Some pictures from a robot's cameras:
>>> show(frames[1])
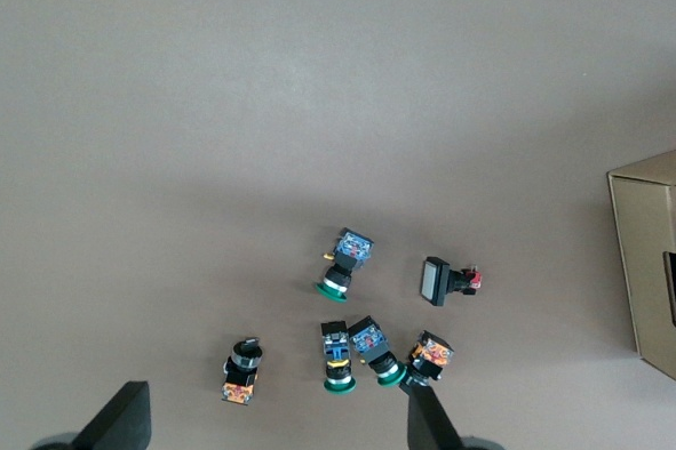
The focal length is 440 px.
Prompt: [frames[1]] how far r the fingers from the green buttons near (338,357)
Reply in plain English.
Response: The green buttons near (338,357) sits 13.7 inches from the gripper's fingertips.

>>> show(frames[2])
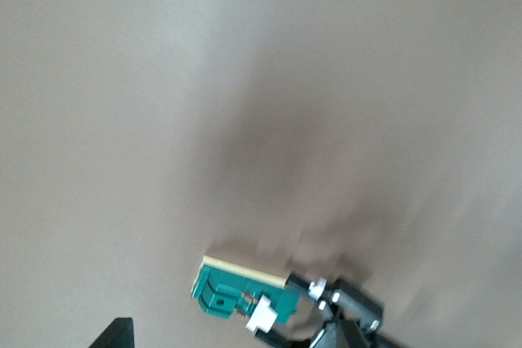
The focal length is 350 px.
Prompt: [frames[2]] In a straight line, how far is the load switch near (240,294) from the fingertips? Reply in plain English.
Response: Distance from the claw tips to the load switch near (240,294) is estimated at 8.9 inches.

